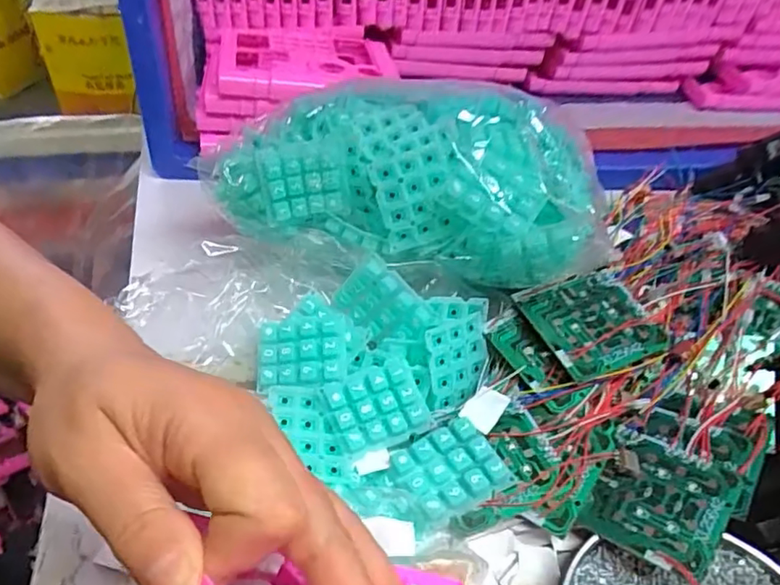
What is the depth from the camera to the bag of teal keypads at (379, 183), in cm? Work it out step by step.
Edge pixels: (197, 161), (608, 256)
Physical size across the line of sight ~ 30.1 cm
Apparent size = sqrt((608 - 197)**2 + (256 - 161)**2) = 422 px
Focal length ~ 580 px
Depth = focal length * physical size / apparent size = 580 * 30.1 / 422 = 41.4 cm
